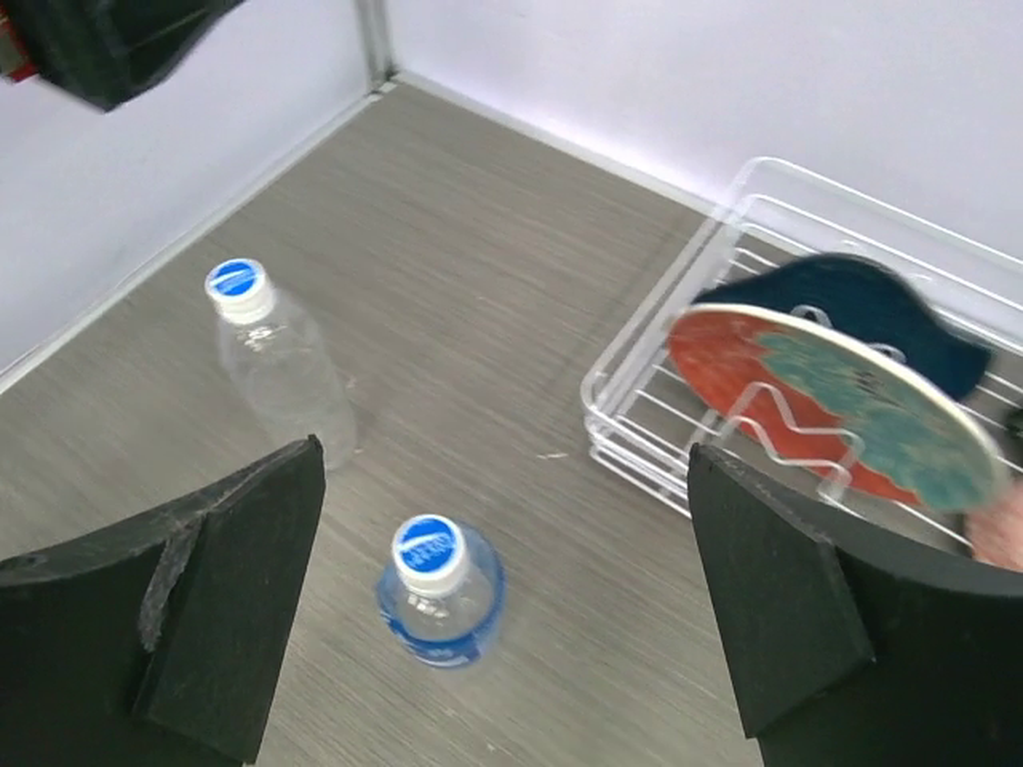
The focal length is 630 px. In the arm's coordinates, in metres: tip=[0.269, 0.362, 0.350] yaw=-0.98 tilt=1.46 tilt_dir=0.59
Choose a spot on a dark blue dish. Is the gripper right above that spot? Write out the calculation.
Dark blue dish: pixel (868, 302)
Where the gripper would land: (513, 678)
Gap right in the picture ≈ 0.253 m
Gap up in the picture ≈ 0.225 m
Picture right, in the arm's axes = (cos(yaw), sin(yaw)) = (cos(-0.98), sin(-0.98)) = (0.557, -0.830)
Picture up, in the arm's axes = (-sin(yaw), cos(yaw)) = (0.830, 0.557)
Move = gap right × picture right + gap up × picture up = 0.253 × (0.557, -0.830) + 0.225 × (0.830, 0.557) = (0.328, -0.085) m
Target = tip + move = (0.269, 0.362) + (0.328, -0.085) = (0.597, 0.277) m
Distance to move = √(0.328² + (-0.085)²) = 0.339 m
Lined up (within 0.02 m)? 0.339 ≥ 0.02, so no
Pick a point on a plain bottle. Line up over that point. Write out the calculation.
Plain bottle: pixel (275, 358)
Where the gripper would land: (513, 678)
Gap right in the picture ≈ -0.141 m
Gap up in the picture ≈ 0.151 m
Picture right, in the arm's axes = (cos(yaw), sin(yaw)) = (cos(-0.98), sin(-0.98)) = (0.557, -0.830)
Picture up, in the arm's axes = (-sin(yaw), cos(yaw)) = (0.830, 0.557)
Move = gap right × picture right + gap up × picture up = -0.141 × (0.557, -0.830) + 0.151 × (0.830, 0.557) = (0.047, 0.201) m
Target = tip + move = (0.269, 0.362) + (0.047, 0.201) = (0.316, 0.563) m
Distance to move = √(0.047² + 0.201²) = 0.206 m
Lined up already (within 0.02 m)? 0.206 ≥ 0.02, so no
